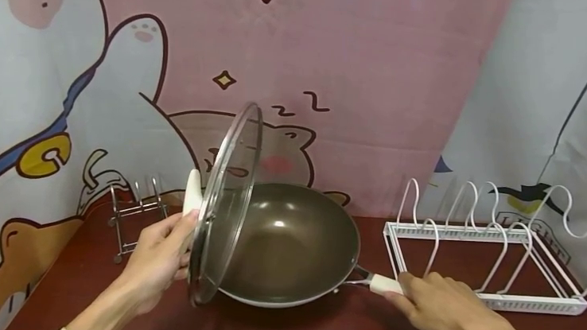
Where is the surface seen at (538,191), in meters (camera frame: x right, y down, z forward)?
(0.517, 0.061, 0.812)

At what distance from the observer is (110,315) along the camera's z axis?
0.42 metres

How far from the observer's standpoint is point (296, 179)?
82.9cm

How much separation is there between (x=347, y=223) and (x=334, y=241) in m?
0.05

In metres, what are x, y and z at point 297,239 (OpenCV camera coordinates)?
(0.008, 0.167, 0.781)

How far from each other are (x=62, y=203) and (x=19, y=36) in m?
0.36

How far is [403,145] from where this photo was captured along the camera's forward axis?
732 mm

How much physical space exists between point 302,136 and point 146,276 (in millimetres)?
403

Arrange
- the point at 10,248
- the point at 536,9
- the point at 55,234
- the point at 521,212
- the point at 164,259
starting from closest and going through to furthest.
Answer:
the point at 164,259, the point at 536,9, the point at 10,248, the point at 55,234, the point at 521,212

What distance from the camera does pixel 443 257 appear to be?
0.83 m

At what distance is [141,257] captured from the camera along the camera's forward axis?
456mm

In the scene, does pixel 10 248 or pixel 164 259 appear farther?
pixel 10 248

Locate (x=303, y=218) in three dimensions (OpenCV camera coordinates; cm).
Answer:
(2.1, 11.9, 77.1)

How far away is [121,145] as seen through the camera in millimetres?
768

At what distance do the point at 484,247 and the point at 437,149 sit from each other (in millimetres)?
250

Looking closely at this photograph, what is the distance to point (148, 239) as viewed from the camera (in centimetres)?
47.7

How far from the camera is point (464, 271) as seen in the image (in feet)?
2.53

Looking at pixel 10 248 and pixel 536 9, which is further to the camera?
pixel 10 248

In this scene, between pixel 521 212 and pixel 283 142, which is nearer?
pixel 283 142

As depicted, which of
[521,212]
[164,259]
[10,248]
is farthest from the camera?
[521,212]

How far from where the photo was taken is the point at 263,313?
25.09 inches

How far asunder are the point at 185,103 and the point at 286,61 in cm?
20.4

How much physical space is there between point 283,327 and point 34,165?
50.6cm
